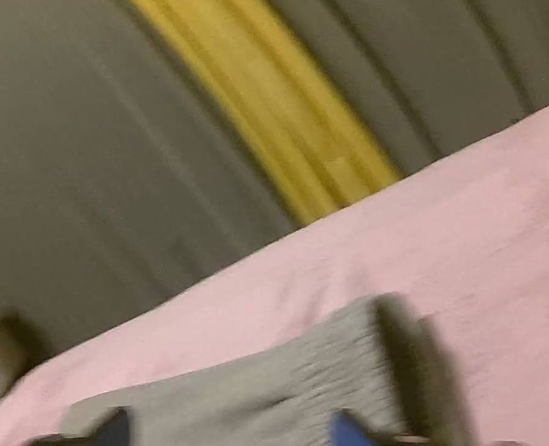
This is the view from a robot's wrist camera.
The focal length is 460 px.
(1) Find the depth of the spot at (115, 103). A rough figure will do. Tell me briefly.
Solution: It's 115cm away.
(2) Find the depth of the spot at (344, 95). A rough figure will do. Tell me briefly.
Solution: It's 107cm away.
(3) Find the depth of the spot at (132, 366). A rough figure will do. Tell me briefly.
Solution: It's 51cm away.
(4) Find the depth of the spot at (471, 184). A rough figure will do. Tell me briefly.
Solution: It's 40cm away.
